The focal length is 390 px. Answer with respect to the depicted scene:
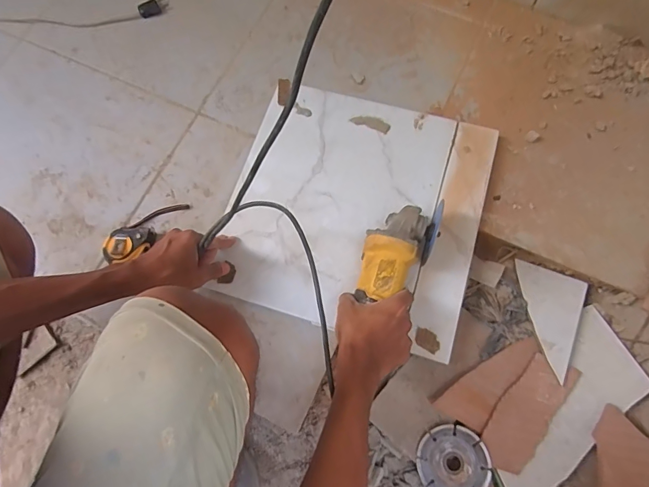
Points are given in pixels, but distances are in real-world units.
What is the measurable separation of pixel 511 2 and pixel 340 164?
0.52 metres

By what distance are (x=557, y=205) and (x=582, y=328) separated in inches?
8.02

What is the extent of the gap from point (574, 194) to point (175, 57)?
30.12 inches

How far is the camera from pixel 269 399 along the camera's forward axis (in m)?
0.58

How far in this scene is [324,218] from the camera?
653mm

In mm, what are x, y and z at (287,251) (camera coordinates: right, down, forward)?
(-59, 13, 629)

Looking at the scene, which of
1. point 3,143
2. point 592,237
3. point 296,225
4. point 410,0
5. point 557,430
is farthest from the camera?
point 410,0

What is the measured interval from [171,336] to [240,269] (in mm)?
358

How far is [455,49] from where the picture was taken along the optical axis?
76.3 cm

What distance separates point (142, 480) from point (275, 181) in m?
0.49

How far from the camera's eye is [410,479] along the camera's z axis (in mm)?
563

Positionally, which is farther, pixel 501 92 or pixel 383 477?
pixel 501 92

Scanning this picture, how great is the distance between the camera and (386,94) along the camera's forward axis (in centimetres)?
72.9

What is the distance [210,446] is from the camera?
277 mm

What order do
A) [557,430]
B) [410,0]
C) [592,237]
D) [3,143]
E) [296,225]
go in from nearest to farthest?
[296,225], [557,430], [592,237], [3,143], [410,0]

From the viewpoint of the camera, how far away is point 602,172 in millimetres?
684

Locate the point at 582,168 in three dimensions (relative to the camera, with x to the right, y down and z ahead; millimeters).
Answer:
(447, -130, 684)

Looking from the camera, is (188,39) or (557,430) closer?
(557,430)

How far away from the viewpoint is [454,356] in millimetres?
608

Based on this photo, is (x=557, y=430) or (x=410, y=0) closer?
(x=557, y=430)

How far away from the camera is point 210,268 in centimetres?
55.8

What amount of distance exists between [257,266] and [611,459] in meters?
0.55

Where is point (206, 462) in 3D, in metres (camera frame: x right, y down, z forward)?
(-0.083, 0.153, 0.276)
